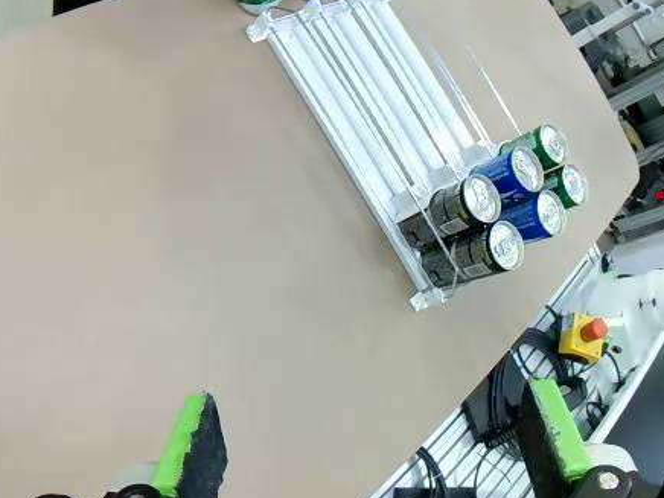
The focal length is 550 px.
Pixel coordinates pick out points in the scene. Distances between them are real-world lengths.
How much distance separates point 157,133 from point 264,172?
0.388 ft

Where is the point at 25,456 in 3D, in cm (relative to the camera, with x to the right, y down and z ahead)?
(-25.5, 17.3, 38.8)

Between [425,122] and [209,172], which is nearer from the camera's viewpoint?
[209,172]

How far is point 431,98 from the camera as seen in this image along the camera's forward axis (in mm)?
720

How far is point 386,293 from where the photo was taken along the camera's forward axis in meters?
0.61

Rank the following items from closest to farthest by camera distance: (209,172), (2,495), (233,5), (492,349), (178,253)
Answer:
1. (2,495)
2. (178,253)
3. (209,172)
4. (233,5)
5. (492,349)

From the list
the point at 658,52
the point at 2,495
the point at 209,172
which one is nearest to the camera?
the point at 2,495

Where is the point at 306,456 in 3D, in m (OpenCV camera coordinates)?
(-0.025, 0.205, 0.520)

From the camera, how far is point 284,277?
21.74 inches

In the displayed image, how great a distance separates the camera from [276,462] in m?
0.50

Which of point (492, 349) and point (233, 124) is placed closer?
point (233, 124)

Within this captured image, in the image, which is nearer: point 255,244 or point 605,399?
point 255,244

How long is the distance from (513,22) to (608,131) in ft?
0.97

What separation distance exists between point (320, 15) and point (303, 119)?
0.503ft

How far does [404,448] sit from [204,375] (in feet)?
0.79

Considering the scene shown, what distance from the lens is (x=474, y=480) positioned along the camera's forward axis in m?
0.80

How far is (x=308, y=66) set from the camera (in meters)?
0.62

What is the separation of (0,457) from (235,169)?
0.35 m

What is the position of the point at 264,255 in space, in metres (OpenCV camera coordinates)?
(-0.067, 0.006, 0.547)

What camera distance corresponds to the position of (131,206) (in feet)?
1.60

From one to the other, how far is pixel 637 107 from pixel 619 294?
7.009ft

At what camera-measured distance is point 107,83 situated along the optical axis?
1.631 ft

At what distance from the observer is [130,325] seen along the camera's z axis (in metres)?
0.46
